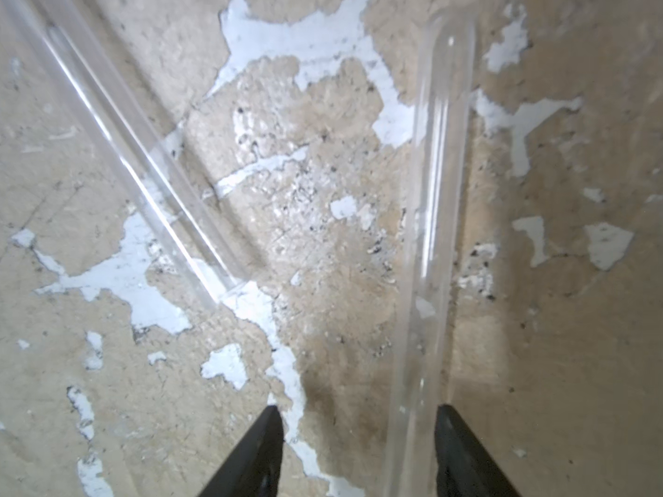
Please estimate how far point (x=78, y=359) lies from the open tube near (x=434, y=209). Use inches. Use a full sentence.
The estimated distance from the open tube near (x=434, y=209) to point (x=78, y=359) is 5.1 inches.
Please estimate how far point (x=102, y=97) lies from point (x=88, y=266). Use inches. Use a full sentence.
The estimated distance from point (x=88, y=266) to point (x=102, y=97) is 1.9 inches.
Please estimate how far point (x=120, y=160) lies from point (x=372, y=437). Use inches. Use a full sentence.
The estimated distance from point (x=372, y=437) to point (x=120, y=160) is 4.6 inches.
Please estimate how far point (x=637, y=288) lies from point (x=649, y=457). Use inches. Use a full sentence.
The estimated distance from point (x=649, y=457) to point (x=637, y=288) is 2.5 inches.
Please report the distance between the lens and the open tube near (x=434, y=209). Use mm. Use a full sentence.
Measured from the camera, the open tube near (x=434, y=209) is 93 millimetres away.
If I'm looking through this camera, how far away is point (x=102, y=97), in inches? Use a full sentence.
Point (x=102, y=97) has a depth from the camera of 3.7 inches.
